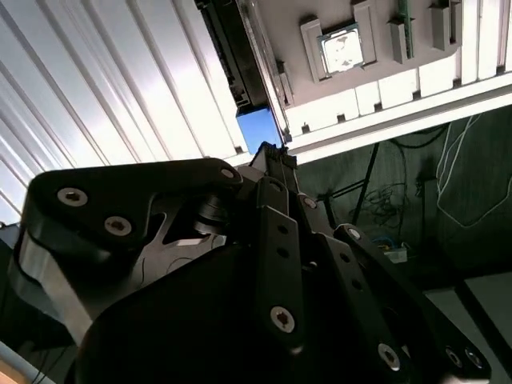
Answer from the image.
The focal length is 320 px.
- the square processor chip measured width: 1.4 inches
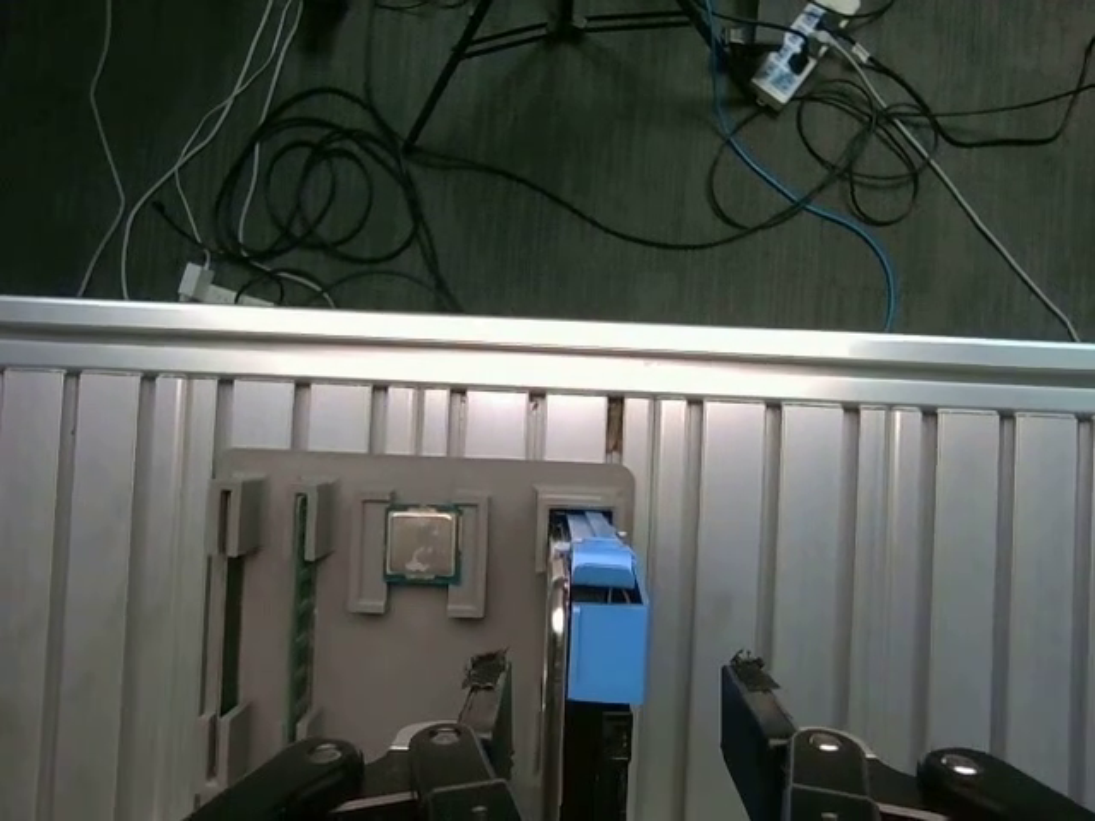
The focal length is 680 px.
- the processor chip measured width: 1.3 inches
